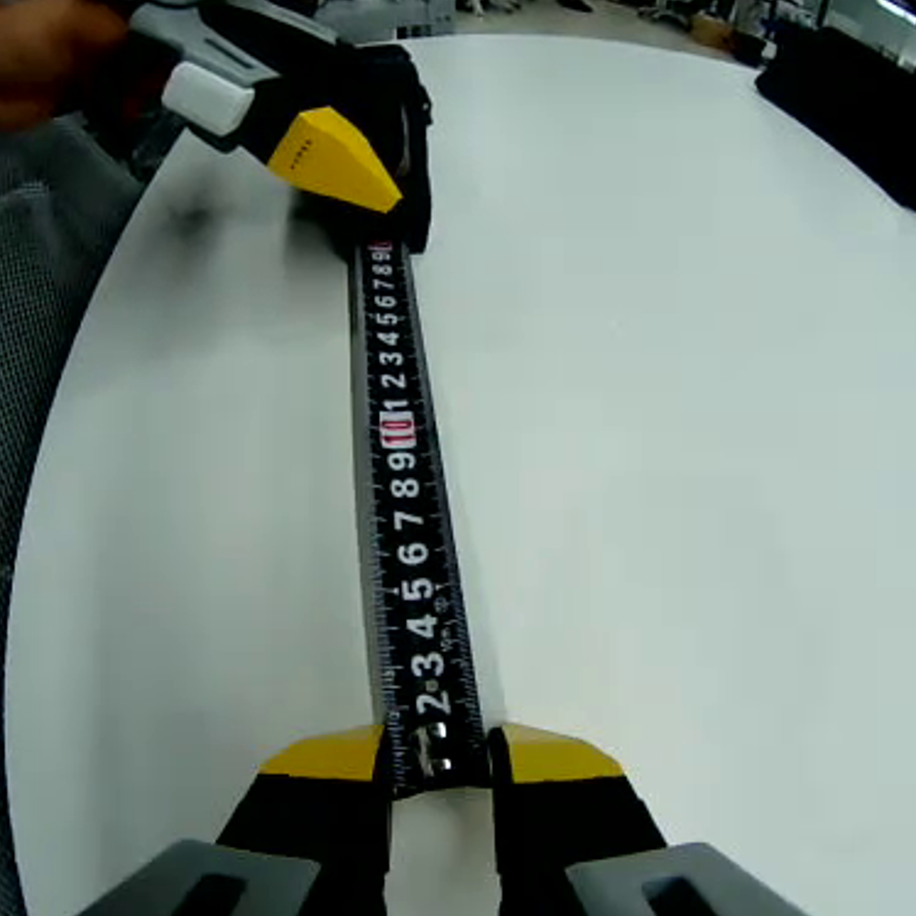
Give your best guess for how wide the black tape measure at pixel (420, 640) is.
Approximately 23 mm.
